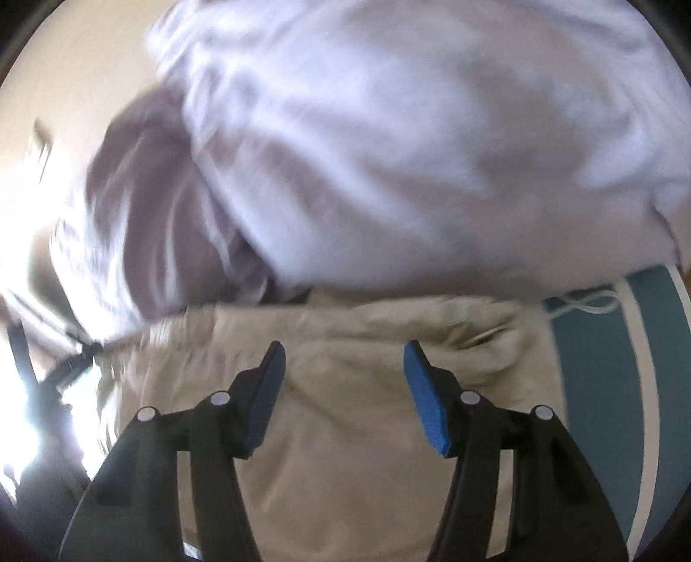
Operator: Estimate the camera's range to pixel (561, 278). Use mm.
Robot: 180 millimetres, roughly.
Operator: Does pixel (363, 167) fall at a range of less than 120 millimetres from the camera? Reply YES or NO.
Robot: NO.
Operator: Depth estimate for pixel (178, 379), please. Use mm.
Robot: Looks like 187 millimetres.
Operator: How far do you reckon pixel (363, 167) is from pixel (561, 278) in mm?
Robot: My estimate is 196 millimetres.
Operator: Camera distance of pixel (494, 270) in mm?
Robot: 190 millimetres.
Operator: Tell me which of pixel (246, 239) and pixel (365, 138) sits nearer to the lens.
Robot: It's pixel (365, 138).
